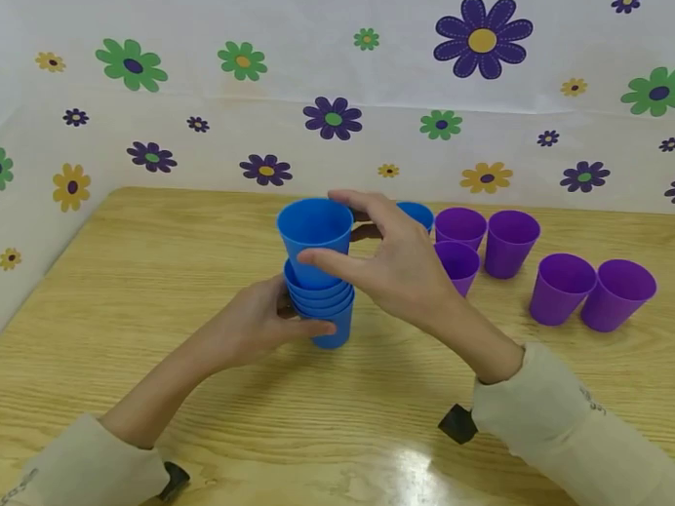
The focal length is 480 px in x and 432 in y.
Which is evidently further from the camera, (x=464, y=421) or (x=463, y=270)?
(x=463, y=270)

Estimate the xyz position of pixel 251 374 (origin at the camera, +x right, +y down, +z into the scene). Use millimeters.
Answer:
(-87, 140, 526)

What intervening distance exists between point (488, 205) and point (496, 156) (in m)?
0.096

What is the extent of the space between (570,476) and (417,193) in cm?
44.0

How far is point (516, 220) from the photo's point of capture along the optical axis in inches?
21.26

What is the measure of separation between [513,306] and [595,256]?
0.154 m

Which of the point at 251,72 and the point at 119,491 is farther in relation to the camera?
the point at 251,72

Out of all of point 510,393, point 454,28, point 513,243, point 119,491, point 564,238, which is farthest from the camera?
point 564,238

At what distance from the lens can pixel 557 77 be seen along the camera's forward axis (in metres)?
0.489

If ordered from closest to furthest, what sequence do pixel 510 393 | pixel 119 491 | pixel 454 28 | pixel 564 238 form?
pixel 510 393 < pixel 119 491 < pixel 454 28 < pixel 564 238

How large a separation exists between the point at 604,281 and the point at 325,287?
289 mm

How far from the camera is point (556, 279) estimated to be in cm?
48.3

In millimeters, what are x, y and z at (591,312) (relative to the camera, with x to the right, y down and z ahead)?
(278, 74, 499)

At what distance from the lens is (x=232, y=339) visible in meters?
0.426

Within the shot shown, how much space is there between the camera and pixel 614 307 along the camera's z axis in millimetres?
479

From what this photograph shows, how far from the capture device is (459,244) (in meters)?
0.516

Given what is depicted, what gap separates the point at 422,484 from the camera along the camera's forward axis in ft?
1.409

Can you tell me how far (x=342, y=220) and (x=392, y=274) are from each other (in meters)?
0.103

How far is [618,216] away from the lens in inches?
25.04

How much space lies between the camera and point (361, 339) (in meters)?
0.541

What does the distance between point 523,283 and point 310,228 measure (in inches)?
11.82

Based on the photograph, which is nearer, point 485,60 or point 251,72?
point 485,60

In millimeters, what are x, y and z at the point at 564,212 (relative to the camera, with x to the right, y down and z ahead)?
(323, -64, 648)
